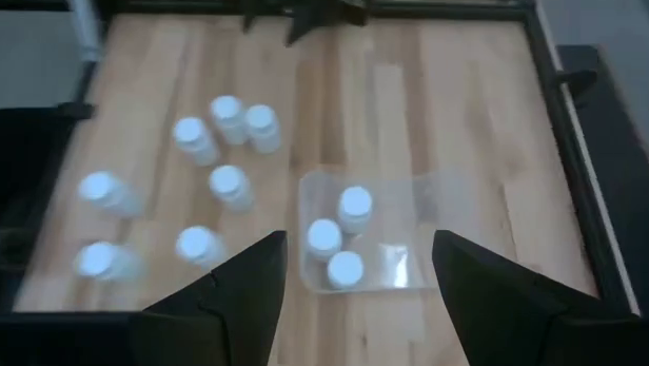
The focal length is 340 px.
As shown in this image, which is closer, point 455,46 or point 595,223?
point 595,223

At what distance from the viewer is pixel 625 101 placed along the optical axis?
1.747 ft

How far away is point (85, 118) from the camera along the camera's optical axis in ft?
1.690

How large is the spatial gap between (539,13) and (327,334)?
2.084 feet

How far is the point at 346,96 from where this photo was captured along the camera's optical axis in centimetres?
54.3

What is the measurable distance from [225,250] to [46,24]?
522mm

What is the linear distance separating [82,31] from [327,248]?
527 millimetres

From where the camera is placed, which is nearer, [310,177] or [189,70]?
[310,177]

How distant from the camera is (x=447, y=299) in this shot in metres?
0.095

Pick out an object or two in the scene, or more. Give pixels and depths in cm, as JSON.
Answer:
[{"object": "basket", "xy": [387, 269], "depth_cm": 43.8}]

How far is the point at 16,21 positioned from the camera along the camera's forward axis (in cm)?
59.1

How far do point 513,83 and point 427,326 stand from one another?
0.410m

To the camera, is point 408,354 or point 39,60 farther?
point 39,60

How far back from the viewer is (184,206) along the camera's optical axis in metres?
0.468

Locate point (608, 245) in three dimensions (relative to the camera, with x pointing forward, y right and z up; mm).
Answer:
(438, 369, -81)

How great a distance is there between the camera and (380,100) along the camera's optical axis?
540 mm

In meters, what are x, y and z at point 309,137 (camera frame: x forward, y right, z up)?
(0.513, -0.022, 0.067)

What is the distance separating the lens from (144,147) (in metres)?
0.503
